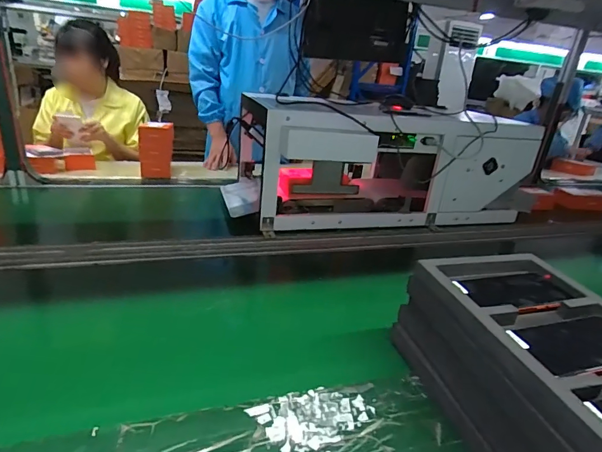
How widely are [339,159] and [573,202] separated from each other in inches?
43.32

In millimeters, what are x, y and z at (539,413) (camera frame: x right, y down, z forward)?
(239, 188, 391)

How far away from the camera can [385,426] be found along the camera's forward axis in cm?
50.8

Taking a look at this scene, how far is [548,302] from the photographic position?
0.54 metres

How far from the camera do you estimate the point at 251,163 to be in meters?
1.33

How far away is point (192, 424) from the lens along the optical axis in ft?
1.54

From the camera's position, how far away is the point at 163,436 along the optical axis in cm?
45.5

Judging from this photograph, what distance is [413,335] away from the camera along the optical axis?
23.86 inches

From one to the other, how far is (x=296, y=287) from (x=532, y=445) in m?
0.75

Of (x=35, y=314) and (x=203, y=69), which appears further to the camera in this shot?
(x=203, y=69)

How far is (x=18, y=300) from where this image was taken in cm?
126.8

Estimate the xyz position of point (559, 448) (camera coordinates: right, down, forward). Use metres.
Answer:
(0.243, 0.209, 0.366)

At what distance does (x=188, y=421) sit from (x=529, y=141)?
126.7 cm

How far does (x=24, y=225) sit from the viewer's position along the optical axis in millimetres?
1210

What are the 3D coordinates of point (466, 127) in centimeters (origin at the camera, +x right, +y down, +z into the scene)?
(46.4, -27.7, 109.4)

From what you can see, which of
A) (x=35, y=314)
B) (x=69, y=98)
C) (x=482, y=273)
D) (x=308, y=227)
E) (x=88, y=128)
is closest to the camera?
(x=482, y=273)

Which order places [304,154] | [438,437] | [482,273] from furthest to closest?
[304,154] > [482,273] > [438,437]

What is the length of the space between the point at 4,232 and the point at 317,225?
0.97 m

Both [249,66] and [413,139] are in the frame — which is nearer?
[413,139]

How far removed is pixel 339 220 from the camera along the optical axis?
3.650 feet

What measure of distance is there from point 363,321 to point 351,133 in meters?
0.47

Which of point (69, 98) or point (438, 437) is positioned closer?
point (438, 437)

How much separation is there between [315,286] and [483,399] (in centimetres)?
62.8
